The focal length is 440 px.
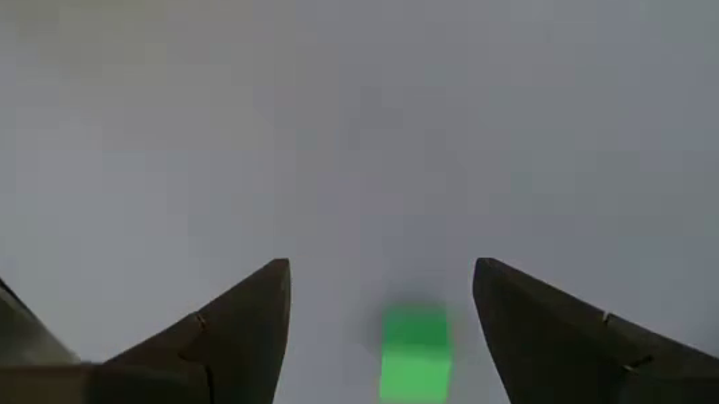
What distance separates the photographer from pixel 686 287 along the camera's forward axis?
19.2 cm

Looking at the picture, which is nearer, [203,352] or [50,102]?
[203,352]

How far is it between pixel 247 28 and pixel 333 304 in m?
0.132

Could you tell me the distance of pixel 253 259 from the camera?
0.693 ft

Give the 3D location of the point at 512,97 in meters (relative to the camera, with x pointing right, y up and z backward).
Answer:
(0.059, 0.041, -0.171)

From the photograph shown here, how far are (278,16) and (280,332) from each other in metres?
0.128

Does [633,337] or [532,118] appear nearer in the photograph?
[633,337]

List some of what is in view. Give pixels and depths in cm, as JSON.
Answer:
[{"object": "small green cube-shaped block", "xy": [415, 352], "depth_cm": 19.2}]

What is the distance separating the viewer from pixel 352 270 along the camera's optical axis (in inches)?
8.16

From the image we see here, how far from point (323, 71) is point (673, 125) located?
137 mm

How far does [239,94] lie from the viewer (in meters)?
0.182

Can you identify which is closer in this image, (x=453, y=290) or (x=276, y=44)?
(x=276, y=44)

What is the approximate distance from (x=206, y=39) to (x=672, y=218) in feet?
0.674

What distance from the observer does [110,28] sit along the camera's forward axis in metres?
0.177

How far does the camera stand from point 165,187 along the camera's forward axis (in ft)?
0.662

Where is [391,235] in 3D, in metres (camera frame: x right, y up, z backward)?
(0.014, -0.015, -0.198)

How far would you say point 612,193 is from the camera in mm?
181

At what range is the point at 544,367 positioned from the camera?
7.7 centimetres
